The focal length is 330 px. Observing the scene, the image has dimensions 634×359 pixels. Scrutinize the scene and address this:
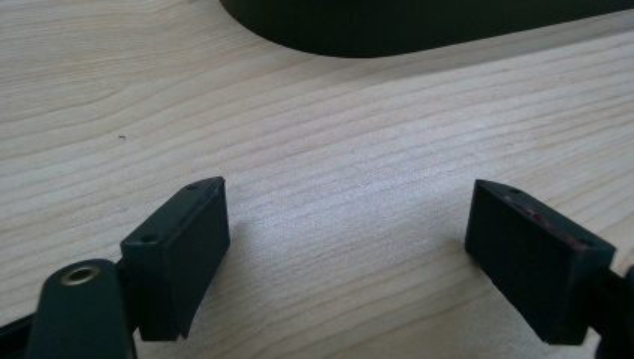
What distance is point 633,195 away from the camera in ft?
0.380

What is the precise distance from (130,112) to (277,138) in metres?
0.062

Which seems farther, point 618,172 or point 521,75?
point 521,75

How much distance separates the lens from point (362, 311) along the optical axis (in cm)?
9.7

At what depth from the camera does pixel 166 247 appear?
0.061 metres

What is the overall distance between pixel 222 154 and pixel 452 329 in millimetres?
97

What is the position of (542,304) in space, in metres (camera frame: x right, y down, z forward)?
(0.047, 0.026, 0.067)

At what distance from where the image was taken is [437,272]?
103 millimetres

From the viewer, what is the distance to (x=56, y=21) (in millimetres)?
157

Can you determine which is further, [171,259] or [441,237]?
[441,237]

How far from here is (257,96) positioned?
13.6 cm

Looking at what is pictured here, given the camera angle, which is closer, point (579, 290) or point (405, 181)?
point (579, 290)

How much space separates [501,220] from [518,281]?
1.4cm

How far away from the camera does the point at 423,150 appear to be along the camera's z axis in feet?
0.407

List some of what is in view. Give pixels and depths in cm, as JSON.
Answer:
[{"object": "table", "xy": [337, 135], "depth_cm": 12.7}]

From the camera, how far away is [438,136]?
0.127 metres

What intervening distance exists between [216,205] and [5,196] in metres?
0.089

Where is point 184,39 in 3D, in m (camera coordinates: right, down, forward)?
(-0.062, -0.066, 0.151)
